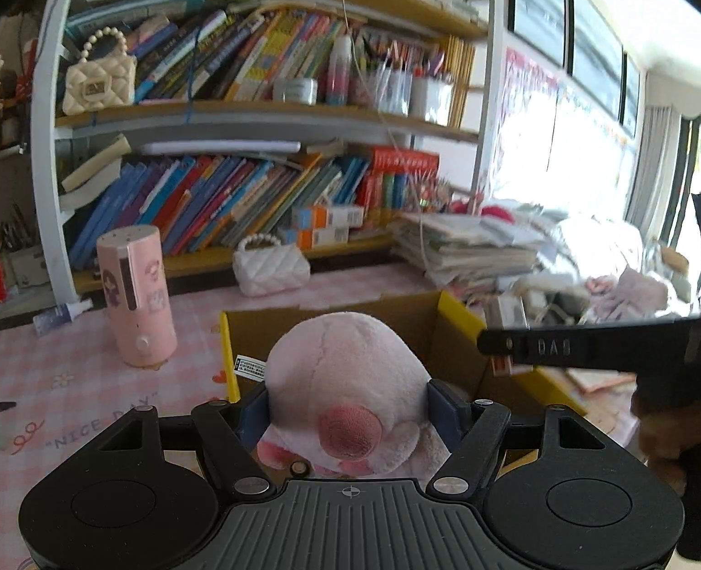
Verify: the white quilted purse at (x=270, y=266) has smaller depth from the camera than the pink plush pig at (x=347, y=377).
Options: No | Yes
No
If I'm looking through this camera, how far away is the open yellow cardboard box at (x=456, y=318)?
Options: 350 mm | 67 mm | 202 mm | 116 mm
350 mm
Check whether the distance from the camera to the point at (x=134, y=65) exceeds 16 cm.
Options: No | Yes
Yes
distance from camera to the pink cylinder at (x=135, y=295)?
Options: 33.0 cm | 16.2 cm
33.0 cm
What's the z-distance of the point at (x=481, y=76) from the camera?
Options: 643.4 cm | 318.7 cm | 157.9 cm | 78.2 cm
78.2 cm
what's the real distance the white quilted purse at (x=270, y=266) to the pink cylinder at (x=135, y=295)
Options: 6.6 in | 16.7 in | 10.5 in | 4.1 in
10.5 in
